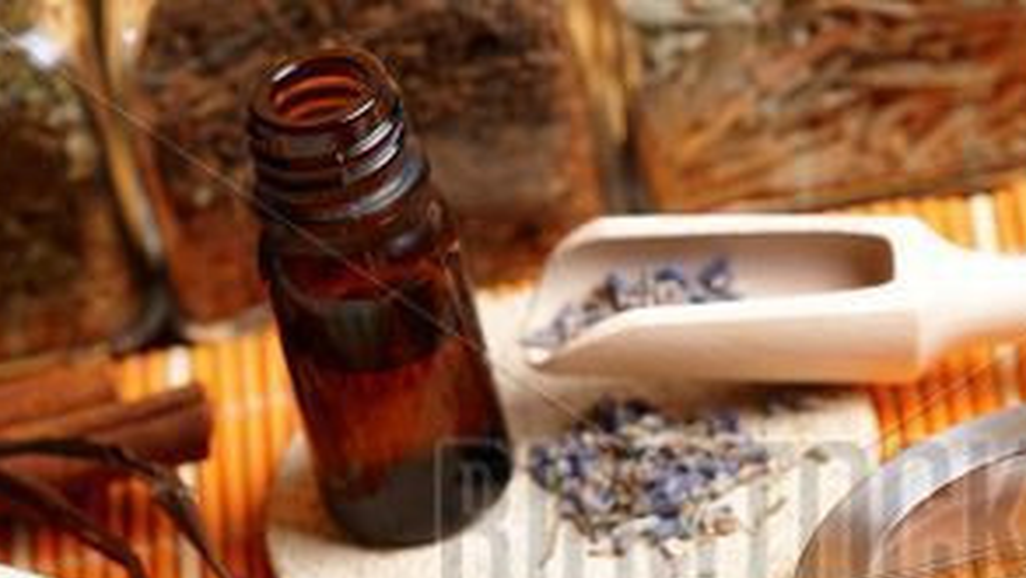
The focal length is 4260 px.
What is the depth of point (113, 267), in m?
0.666
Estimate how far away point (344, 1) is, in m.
0.640
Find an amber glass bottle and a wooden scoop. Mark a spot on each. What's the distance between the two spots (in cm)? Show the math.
Amber glass bottle: pixel (372, 306), depth ≈ 58.7 cm
Wooden scoop: pixel (838, 299), depth ≈ 61.1 cm
Difference across the image ≈ 6.5 cm
Depth difference = 61.1 − 58.7 = 2.4 cm
Distance = √(difference across the image² + depth difference²) = √(6.5² + 2.4²) = 6.9 cm
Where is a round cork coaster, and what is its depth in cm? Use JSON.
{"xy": [548, 565], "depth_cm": 60.9}
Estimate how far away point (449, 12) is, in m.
0.641
